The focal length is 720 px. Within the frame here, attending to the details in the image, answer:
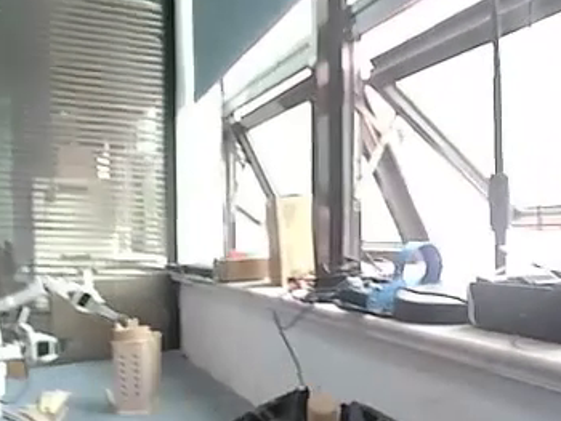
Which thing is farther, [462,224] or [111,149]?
[111,149]

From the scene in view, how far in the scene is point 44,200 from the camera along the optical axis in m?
2.359

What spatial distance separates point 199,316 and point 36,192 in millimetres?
716

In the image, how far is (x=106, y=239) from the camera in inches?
94.81

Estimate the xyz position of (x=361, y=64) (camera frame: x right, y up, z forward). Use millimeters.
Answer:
(178, 318, 1604)

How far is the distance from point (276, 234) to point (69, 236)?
0.929 m

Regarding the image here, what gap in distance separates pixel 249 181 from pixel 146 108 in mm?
497

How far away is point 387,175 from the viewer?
4.890 feet

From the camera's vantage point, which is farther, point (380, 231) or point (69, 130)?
point (69, 130)

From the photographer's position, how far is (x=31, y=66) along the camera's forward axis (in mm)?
2354

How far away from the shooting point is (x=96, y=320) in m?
2.234

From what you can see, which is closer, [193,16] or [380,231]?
[380,231]

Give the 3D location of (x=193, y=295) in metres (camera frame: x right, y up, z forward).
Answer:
(-0.248, -0.243, 2.095)

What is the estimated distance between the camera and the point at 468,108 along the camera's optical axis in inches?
49.13

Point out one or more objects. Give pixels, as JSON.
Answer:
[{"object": "window", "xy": [552, 143]}]

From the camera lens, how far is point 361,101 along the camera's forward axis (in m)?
1.600

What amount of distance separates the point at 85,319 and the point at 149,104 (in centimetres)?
72.4

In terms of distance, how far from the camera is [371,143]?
1558 mm
